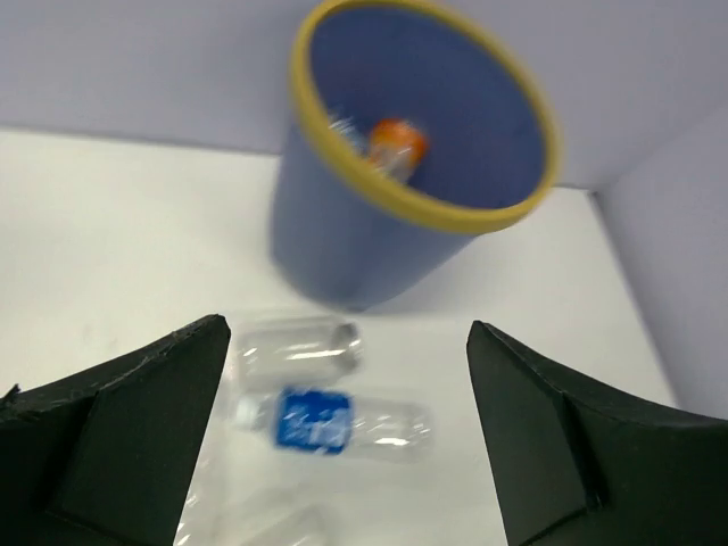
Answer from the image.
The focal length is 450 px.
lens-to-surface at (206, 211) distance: 54.3 cm.
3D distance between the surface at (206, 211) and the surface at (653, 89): 63.8 cm.
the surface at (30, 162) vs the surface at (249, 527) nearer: The surface at (249, 527).
